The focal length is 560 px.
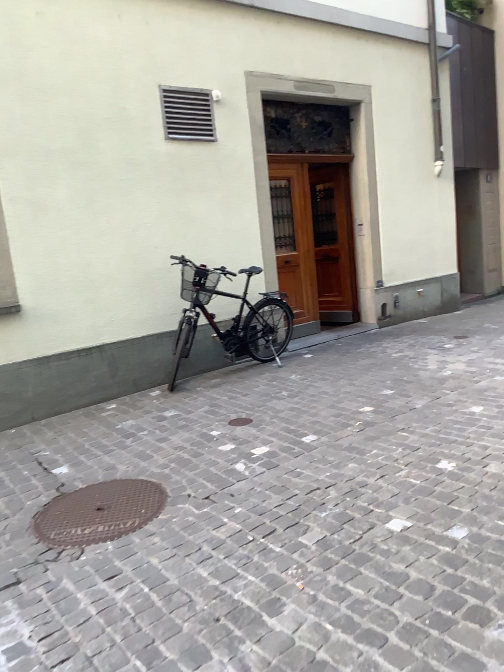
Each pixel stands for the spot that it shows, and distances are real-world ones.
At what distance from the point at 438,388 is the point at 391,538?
7.58 ft

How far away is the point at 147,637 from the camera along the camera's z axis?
77.3 inches

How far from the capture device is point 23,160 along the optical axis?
15.1ft

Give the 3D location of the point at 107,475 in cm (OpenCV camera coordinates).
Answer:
(-89, 91, 346)

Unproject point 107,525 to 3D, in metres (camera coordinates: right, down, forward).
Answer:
(-0.73, 1.00, 2.85)

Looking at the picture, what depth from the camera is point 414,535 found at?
7.75 ft

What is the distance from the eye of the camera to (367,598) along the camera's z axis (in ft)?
6.55

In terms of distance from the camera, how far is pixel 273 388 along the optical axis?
16.1ft

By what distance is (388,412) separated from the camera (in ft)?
13.3

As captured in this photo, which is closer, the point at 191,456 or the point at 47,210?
the point at 191,456

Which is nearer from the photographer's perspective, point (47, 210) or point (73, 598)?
point (73, 598)

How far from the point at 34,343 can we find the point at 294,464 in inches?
102

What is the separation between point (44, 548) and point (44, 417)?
2.17m

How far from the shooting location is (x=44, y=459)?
3791mm

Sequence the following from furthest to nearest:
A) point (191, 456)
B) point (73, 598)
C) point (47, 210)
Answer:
point (47, 210), point (191, 456), point (73, 598)

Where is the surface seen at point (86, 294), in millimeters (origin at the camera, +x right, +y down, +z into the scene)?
(-1464, -309, 4977)

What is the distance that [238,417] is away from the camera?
4.26 m

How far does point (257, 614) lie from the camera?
6.56 feet

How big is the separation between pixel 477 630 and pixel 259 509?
1.24 meters

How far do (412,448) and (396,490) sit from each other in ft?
1.89

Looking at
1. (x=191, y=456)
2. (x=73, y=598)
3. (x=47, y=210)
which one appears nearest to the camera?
(x=73, y=598)

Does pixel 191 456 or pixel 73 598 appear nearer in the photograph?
pixel 73 598

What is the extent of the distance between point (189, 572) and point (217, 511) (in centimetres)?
52
